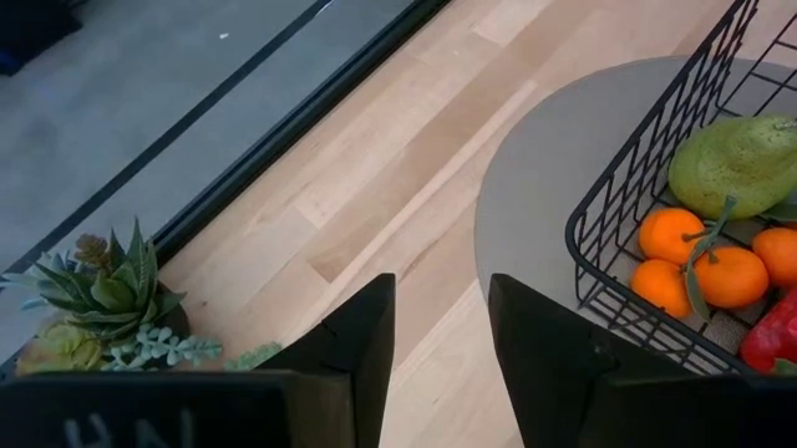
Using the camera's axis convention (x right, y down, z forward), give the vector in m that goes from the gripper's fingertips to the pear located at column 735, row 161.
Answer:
(0.220, -0.065, 0.165)
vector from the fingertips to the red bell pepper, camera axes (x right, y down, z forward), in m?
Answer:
(0.222, 0.052, 0.142)
